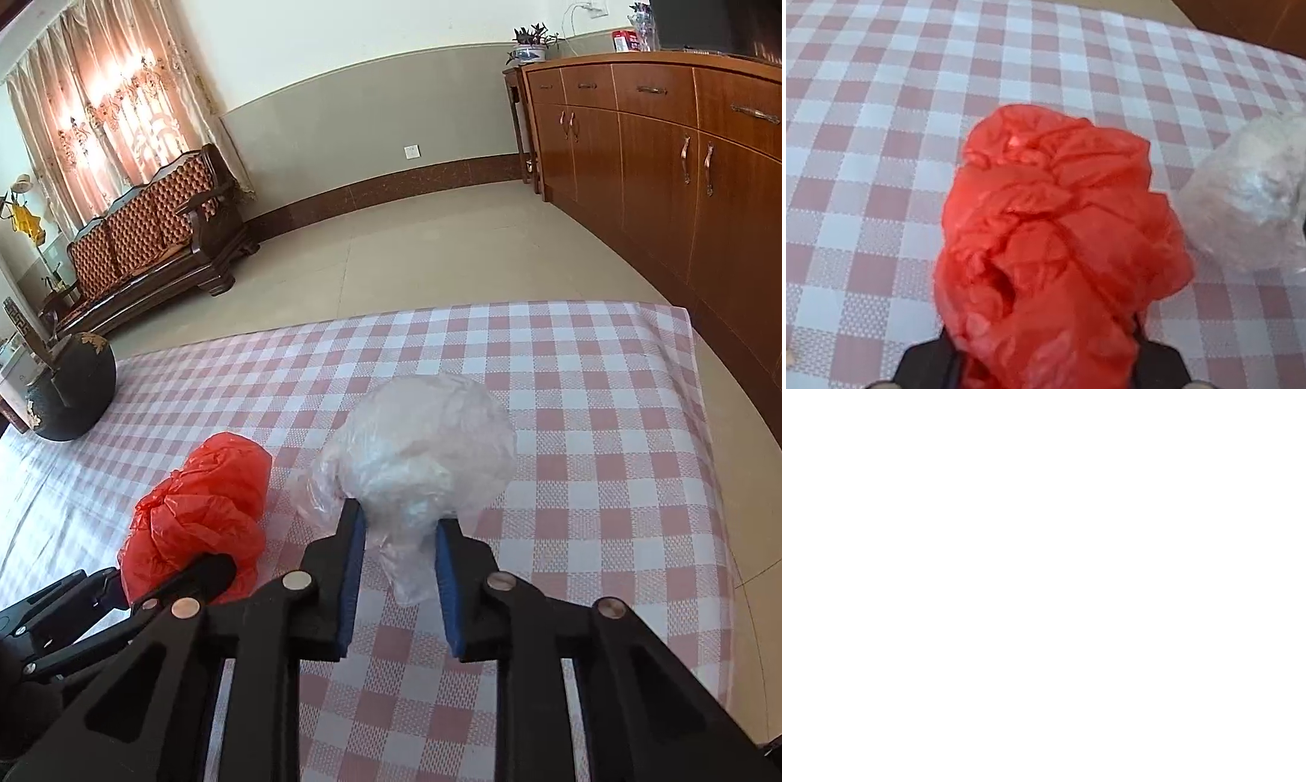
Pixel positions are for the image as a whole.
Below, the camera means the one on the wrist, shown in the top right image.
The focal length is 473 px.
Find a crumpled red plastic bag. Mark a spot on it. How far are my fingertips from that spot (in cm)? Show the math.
Where the fingertips would meet: at (1037, 309), depth ~ 13.1 cm
Crumpled red plastic bag: at (1053, 262), depth ~ 9.1 cm
Forward = object depth - fingertip depth = 9.1 - 13.1 = -4.0 cm
Right of the fingertips ~ 0.3 cm
Down from the fingertips ~ -2.0 cm
Distance = sqrt(forward**2 + right**2 + down**2) = sqrt((-4.0)**2 + 0.3**2 + (-2.0)**2) = 4.5 cm
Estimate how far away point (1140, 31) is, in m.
0.277
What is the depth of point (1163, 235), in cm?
11.0
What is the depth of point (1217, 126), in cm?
22.7
